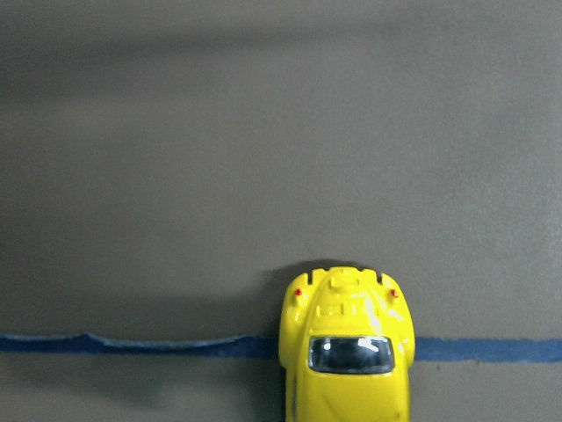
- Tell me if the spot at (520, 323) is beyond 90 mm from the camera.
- yes
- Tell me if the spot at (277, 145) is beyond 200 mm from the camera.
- no
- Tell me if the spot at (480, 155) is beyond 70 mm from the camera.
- yes
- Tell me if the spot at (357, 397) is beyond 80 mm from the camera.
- yes
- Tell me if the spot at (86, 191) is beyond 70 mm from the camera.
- yes
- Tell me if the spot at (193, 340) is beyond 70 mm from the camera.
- yes
